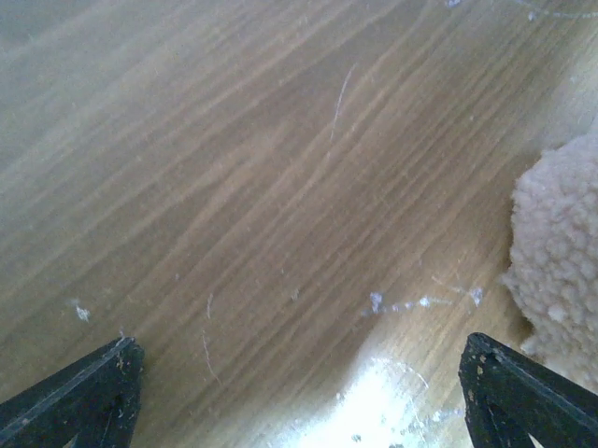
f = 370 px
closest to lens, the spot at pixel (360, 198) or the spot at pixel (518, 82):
spot at pixel (360, 198)
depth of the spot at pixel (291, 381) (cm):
10.9
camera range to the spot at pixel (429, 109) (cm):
13.0
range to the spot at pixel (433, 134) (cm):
13.0
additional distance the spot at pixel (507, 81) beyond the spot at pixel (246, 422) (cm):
3.6
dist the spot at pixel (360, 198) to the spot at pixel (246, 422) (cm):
7.6
